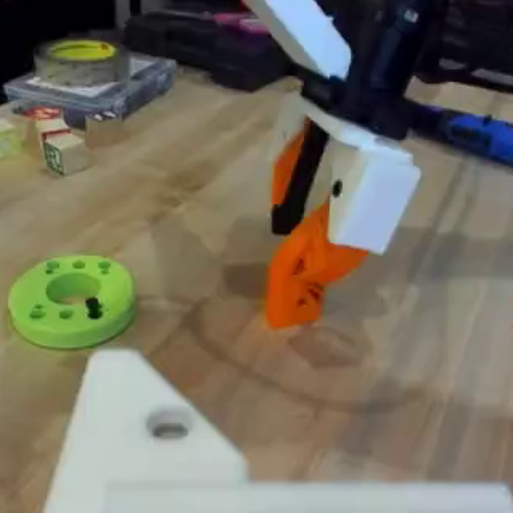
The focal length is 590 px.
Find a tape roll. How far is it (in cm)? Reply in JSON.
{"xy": [76, 63], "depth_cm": 67.8}
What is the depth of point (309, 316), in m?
0.42
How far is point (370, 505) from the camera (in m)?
0.09
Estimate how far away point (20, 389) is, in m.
0.37
